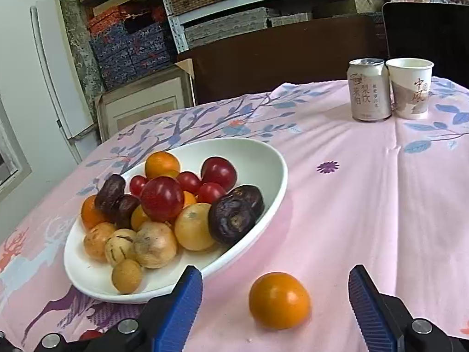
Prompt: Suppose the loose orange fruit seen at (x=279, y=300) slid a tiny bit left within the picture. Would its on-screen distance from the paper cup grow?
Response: yes

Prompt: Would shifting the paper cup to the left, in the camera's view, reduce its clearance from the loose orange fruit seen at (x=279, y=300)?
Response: yes

